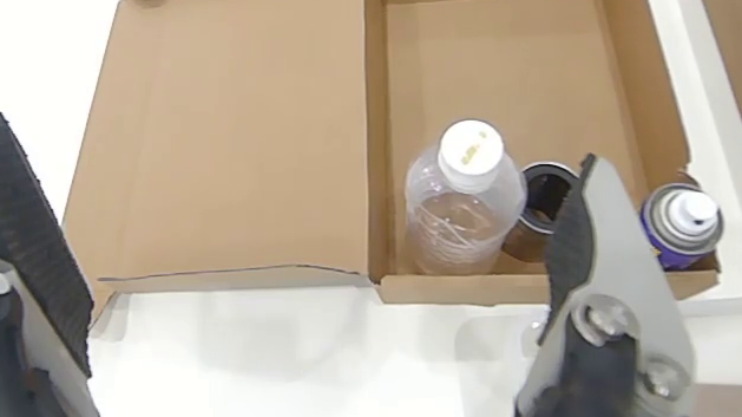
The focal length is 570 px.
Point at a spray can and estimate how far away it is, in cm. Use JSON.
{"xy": [682, 217], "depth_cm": 31.4}
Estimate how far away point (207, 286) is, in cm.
42.2
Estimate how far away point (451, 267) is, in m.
0.366
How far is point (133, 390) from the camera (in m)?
0.425
